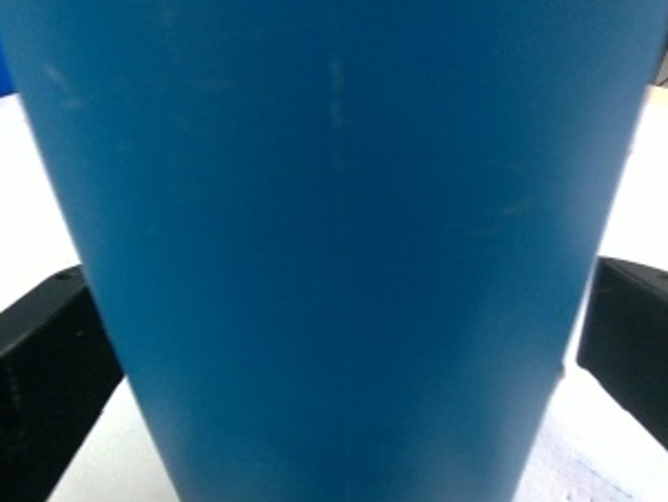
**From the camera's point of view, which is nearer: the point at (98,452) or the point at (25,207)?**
the point at (98,452)

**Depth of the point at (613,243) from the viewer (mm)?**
around 206 mm

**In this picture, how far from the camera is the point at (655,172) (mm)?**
around 249 mm

